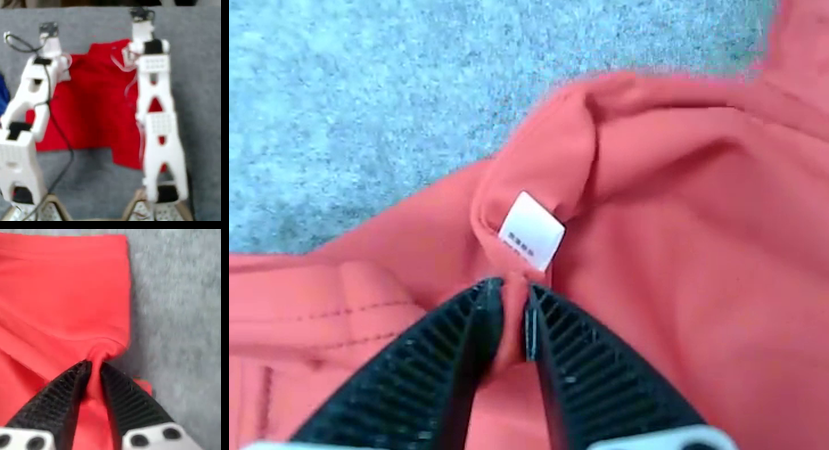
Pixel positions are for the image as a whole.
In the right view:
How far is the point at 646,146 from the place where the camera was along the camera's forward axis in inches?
5.40

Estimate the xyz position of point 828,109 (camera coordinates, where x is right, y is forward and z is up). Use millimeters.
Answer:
(84, 145, 32)

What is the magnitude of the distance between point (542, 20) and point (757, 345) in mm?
110

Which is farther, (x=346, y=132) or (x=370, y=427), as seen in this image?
(x=346, y=132)

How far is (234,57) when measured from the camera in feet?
0.468

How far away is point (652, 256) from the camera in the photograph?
14.7 centimetres

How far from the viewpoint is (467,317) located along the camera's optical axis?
11.5cm

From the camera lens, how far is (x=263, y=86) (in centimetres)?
14.3

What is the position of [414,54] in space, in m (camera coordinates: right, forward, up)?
(-0.032, 0.145, 0.048)

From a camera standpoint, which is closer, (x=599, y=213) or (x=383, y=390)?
(x=383, y=390)

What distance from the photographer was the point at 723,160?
0.143 m

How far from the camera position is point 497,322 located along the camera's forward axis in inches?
4.97

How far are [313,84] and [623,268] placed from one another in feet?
0.329

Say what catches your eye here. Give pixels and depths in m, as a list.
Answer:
- white label [532,232]: 0.136 m

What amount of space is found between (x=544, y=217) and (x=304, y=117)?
0.072 metres

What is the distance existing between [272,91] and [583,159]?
8.8 centimetres

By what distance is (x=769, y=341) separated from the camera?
0.146m
